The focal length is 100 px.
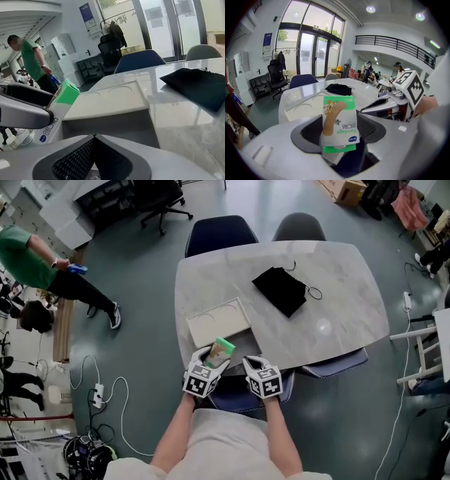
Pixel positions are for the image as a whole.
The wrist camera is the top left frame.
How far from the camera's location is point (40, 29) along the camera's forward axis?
8.314 ft

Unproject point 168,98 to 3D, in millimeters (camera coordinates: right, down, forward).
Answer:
(187, 30, 313)

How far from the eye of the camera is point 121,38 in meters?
2.21

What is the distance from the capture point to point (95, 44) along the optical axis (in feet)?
7.98

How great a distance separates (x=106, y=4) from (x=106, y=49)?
1.31 metres

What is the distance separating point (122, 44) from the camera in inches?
91.59

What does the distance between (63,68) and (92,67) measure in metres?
0.89

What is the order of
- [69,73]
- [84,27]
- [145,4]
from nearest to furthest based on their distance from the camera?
[145,4], [84,27], [69,73]

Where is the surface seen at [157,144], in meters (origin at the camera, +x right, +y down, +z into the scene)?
(0.077, 0.090, 0.148)

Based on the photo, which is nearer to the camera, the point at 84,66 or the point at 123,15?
the point at 123,15

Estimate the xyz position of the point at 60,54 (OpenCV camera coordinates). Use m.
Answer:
(-1.531, -1.060, 2.516)

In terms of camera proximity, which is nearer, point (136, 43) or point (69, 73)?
point (136, 43)

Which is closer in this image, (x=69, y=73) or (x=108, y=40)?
(x=108, y=40)

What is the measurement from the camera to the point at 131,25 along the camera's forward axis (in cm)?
216.4

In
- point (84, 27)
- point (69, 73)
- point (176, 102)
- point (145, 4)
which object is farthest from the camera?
point (69, 73)

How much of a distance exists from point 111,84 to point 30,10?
2.51 metres

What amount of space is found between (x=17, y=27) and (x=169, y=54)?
14.914 feet

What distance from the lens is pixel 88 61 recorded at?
2.56 metres

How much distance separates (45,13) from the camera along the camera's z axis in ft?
5.68

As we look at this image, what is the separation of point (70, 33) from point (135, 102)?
9.902ft

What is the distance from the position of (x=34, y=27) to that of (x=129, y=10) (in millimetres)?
3274

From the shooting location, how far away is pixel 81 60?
8.210 ft

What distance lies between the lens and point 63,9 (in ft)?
6.75
